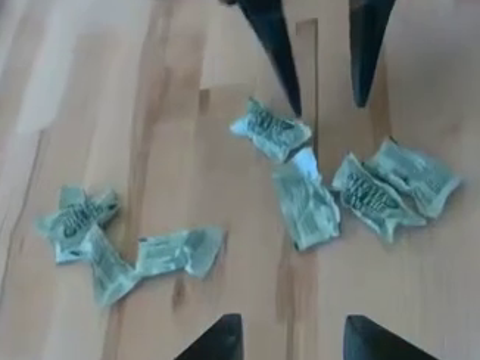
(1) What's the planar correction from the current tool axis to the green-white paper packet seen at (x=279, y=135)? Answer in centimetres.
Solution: Right 1 cm / up 2 cm.
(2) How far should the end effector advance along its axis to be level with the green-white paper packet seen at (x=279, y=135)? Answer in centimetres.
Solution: 21 cm.
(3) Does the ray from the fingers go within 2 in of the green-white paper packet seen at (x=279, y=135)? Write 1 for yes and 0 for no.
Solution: 1
